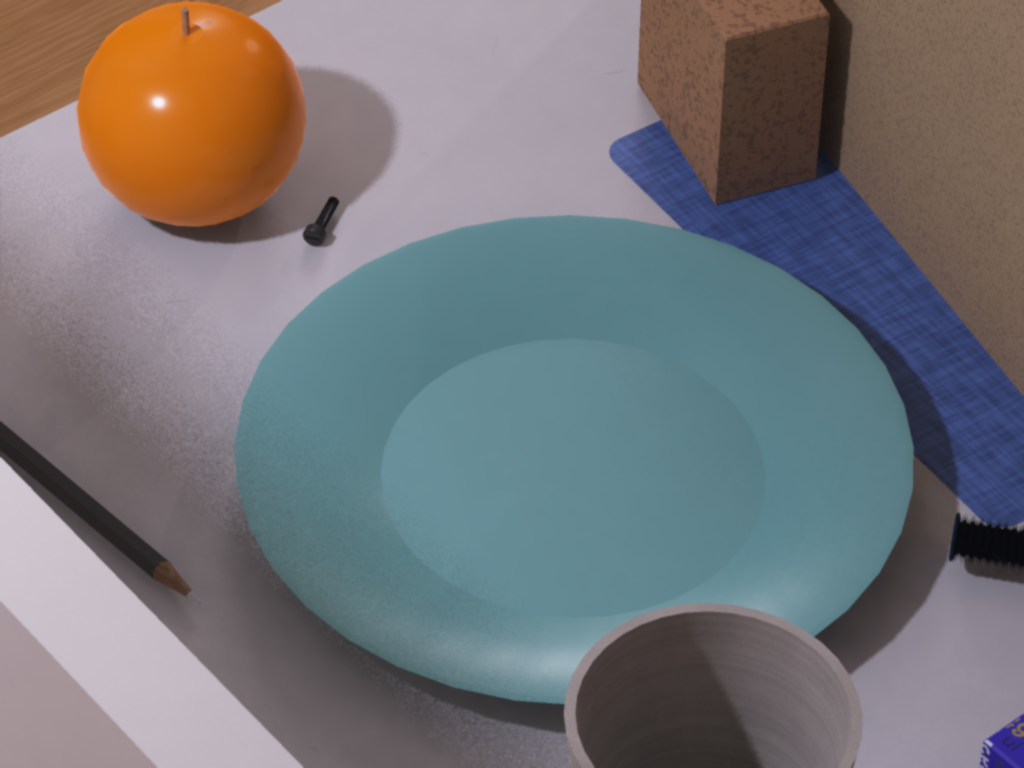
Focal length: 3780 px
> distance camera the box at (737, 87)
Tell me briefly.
Estimated at 1.25 m.
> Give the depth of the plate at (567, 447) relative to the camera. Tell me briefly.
Its depth is about 1.20 m.
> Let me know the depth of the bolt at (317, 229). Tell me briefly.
The bolt at (317, 229) sits about 1.26 m away.
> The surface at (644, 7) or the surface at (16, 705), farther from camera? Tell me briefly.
Looks like the surface at (644, 7).
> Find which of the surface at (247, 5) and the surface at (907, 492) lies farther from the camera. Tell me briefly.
The surface at (247, 5), I'd say.
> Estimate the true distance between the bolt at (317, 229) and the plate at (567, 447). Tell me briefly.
Roughly 0.13 m in a straight line.
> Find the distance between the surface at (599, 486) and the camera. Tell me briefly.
The surface at (599, 486) sits about 1.19 m away.
